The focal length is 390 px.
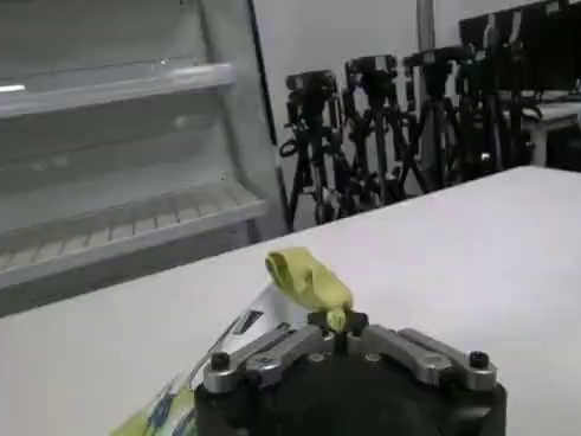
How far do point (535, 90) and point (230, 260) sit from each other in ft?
5.894

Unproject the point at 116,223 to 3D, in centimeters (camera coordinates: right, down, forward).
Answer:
(-50.3, 1.6, 116.1)

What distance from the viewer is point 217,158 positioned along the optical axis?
55.23 inches

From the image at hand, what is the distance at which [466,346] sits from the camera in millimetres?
332

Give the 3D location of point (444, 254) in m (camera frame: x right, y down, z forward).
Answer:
(0.202, 0.047, 0.500)

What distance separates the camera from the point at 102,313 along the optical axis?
1.669ft

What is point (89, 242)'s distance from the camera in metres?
1.029

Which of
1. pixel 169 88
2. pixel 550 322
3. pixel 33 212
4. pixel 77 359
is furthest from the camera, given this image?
pixel 33 212

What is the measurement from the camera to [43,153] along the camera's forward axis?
121.6cm

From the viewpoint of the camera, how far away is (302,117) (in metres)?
1.285

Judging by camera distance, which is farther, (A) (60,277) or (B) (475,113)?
(B) (475,113)

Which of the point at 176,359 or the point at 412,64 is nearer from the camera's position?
the point at 176,359

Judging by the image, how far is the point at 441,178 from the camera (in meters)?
1.449

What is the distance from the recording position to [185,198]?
130.1 centimetres

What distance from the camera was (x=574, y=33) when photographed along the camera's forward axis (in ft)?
4.771

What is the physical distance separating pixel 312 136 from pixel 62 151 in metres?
0.772

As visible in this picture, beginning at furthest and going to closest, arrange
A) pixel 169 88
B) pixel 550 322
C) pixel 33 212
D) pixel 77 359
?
pixel 33 212 → pixel 169 88 → pixel 77 359 → pixel 550 322

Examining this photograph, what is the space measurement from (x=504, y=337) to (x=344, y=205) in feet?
2.963

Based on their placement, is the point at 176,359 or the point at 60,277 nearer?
the point at 176,359

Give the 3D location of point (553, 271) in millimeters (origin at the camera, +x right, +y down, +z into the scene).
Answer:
(293, 60, 415)

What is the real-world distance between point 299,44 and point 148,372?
1.505 metres

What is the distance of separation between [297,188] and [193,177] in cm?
36.8

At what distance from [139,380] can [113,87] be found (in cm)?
75.4
